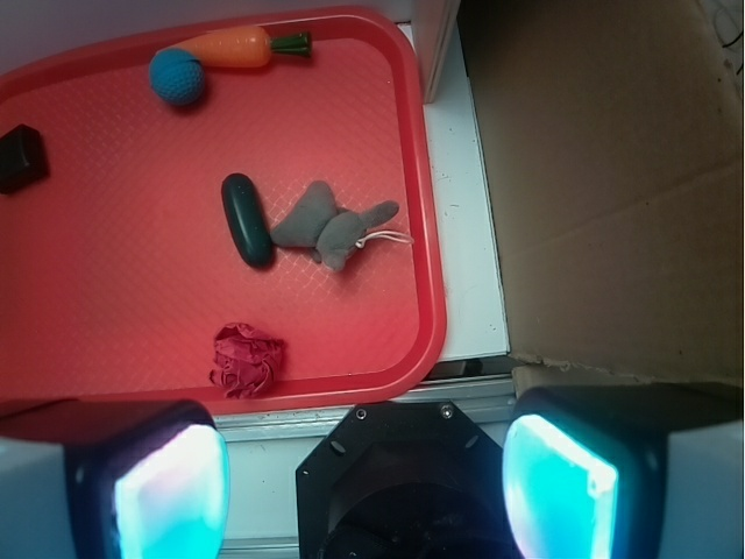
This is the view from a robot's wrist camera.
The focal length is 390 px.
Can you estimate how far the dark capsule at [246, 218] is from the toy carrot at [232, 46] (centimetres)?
About 14.0 cm.

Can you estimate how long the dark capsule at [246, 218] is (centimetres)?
About 7.2 cm.

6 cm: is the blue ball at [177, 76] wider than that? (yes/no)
No.

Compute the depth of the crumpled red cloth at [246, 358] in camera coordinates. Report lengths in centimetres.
About 25.7 cm.

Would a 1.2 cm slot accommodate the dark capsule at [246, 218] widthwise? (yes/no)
No.

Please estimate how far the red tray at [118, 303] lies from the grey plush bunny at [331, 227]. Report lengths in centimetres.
About 18.0 cm.

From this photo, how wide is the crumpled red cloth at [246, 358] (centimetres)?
About 4.6 cm.

